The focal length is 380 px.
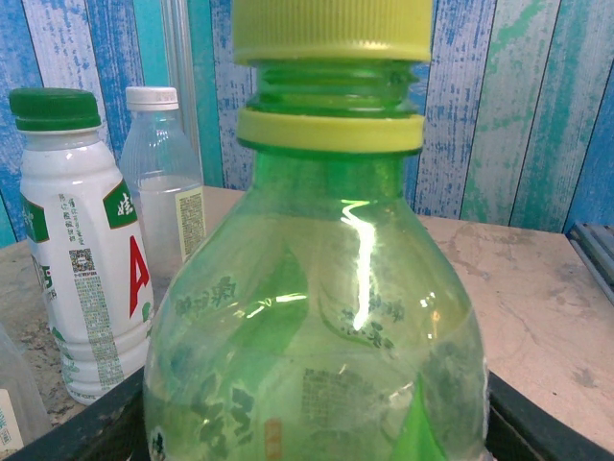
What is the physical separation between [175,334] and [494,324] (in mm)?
355

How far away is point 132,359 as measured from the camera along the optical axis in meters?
0.248

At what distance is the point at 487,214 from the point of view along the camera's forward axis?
2.118ft

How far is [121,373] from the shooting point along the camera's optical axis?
245 millimetres

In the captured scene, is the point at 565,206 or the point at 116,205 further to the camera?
the point at 565,206

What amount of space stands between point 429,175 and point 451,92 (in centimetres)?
13.8

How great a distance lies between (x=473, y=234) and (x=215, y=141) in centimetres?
53.6

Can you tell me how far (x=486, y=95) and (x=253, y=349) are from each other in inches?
25.18

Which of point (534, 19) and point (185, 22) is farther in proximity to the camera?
point (185, 22)

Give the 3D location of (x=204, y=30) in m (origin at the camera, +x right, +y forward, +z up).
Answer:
(-0.199, 0.712, 0.384)

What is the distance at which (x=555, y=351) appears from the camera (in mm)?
317

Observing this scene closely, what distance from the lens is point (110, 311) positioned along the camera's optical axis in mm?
228

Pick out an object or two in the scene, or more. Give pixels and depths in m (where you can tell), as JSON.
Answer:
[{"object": "white bottle", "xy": [78, 240], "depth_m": 0.208}, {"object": "yellow-green cap", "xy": [331, 29]}, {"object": "translucent green bottle", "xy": [317, 317], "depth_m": 0.054}, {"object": "short clear bottle", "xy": [164, 191]}]

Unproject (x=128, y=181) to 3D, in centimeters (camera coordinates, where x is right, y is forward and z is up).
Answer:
(-15.3, 31.5, 4.1)

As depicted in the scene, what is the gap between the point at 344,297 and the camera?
5.5 centimetres

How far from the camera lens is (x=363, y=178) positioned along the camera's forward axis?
5.9cm

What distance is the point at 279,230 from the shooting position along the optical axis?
0.061m

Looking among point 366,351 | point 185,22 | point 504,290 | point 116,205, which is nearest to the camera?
point 366,351
